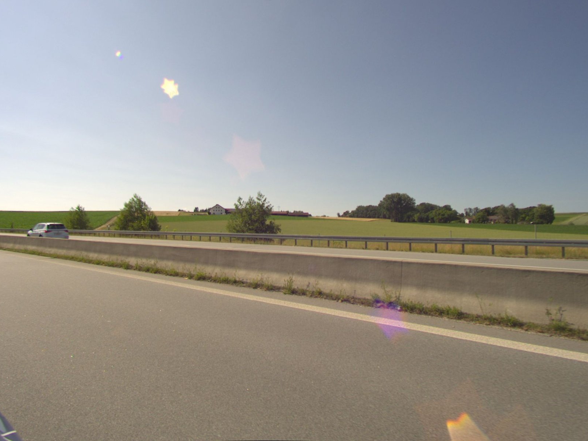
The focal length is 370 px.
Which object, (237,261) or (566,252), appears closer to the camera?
(237,261)

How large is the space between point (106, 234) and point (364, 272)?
140 feet

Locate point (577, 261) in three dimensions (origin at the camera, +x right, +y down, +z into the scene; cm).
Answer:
(1132, 161, 1553)

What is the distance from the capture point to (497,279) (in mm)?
5686

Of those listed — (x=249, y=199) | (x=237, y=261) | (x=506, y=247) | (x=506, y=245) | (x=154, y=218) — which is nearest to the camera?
(x=237, y=261)

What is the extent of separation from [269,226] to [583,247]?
21975 millimetres

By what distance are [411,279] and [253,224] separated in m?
27.9

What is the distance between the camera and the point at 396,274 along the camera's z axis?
658 cm

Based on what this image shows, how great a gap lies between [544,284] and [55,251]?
18208 millimetres

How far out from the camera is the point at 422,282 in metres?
6.31

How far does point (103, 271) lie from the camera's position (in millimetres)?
11216

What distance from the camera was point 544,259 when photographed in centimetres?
1645

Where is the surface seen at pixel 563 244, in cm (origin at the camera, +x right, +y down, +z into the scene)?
(1166, 101, 1680)

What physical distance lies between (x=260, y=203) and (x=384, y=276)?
2805cm

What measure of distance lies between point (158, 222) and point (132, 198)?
17.0 ft

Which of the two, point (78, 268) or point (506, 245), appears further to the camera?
point (506, 245)

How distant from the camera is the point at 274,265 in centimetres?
825

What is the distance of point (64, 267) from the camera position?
12.1 m

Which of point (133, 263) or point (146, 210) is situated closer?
point (133, 263)

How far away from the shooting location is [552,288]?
528 cm

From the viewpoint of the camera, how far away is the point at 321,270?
7.55 meters

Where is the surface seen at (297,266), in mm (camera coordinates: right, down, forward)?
(62, 962, 7880)

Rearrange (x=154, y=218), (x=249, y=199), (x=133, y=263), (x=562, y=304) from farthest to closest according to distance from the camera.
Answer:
(x=154, y=218), (x=249, y=199), (x=133, y=263), (x=562, y=304)
